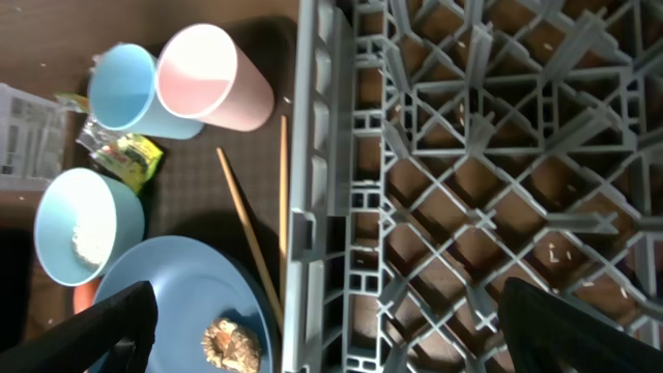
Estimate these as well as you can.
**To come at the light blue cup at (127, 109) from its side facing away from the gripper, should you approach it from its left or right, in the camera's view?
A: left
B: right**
A: left

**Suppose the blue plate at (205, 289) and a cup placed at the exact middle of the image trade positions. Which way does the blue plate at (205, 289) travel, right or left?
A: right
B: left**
A: right

